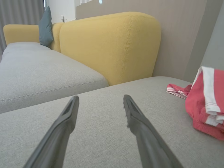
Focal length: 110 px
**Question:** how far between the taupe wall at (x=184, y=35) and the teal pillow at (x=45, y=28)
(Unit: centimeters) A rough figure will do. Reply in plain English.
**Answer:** Straight-line distance, the taupe wall at (x=184, y=35) to the teal pillow at (x=45, y=28): 159 centimetres.

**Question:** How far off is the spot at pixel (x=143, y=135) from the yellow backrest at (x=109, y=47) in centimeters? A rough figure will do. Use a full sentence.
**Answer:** The segment joining the yellow backrest at (x=109, y=47) and the spot at pixel (x=143, y=135) has a length of 64 centimetres.

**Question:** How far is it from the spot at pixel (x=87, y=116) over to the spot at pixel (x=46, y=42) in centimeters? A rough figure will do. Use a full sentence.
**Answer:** The actual distance between the spot at pixel (x=87, y=116) and the spot at pixel (x=46, y=42) is close to 170 centimetres.

